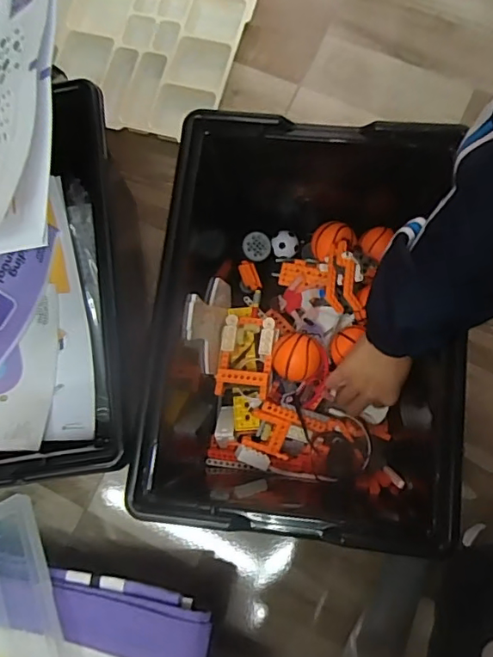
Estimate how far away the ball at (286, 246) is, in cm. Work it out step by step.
Edges: (285, 230), (285, 259)
Actual size ≈ 4.2 cm
Size in pixels = 259 − 230 = 29 px
Focal length ≈ 520 px
Depth = focal length × actual size ÷ size in pixels = 520 × 4.2 ÷ 29 = 75.3 cm
